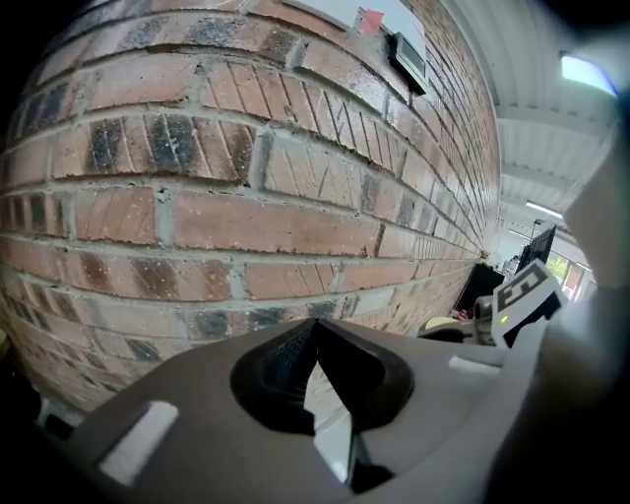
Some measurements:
Input: Check: the spot at pixel (372,238) nearer than 20 inches to camera?
Output: Yep
Input: How far from the spot at pixel (406,162) is the spot at pixel (182,220)? (in inches) Leave out the unit.
Output: 11.0
Input: Please give distance of the spot at pixel (269,145) from the spot at pixel (372,238). (in inches) Leave out the unit.
Output: 6.7
Input: The spot at pixel (279,203) is it farther from camera than the spot at pixel (406,162)?
Output: Nope
